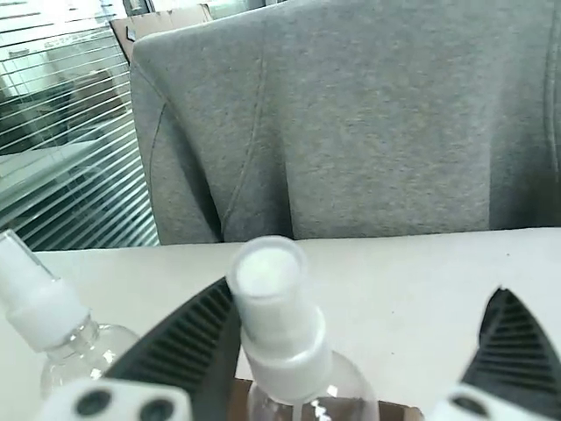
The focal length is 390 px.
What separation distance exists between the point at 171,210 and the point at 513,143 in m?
0.34

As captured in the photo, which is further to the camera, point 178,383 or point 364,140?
point 364,140

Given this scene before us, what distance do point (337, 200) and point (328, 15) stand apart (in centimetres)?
14.3

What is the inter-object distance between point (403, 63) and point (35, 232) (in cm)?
86.5

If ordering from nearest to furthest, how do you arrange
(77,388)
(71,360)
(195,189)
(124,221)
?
(77,388) → (71,360) → (195,189) → (124,221)

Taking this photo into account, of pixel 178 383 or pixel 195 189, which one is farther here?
pixel 195 189

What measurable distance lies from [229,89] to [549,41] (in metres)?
0.24

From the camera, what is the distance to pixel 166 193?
1.447 ft

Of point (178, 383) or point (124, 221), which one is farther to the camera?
point (124, 221)

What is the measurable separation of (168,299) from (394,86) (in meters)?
0.25

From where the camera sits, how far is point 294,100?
323 millimetres

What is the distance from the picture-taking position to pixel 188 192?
1.440ft

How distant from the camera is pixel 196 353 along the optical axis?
3.65 inches

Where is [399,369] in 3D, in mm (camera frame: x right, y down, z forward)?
(61, 86, 216)

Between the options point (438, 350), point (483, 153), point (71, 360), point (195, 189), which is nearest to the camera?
point (71, 360)

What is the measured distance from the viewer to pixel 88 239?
38.11 inches

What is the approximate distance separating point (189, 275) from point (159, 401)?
290mm

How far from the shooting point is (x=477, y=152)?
0.30 meters

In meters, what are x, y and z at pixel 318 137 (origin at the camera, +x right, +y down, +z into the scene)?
(0.026, -0.060, 0.326)

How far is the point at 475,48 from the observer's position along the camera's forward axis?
10.82 inches

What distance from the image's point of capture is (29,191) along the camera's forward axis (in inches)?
34.05

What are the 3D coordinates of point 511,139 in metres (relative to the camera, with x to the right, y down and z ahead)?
(0.174, -0.055, 0.308)

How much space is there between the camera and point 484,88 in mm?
286
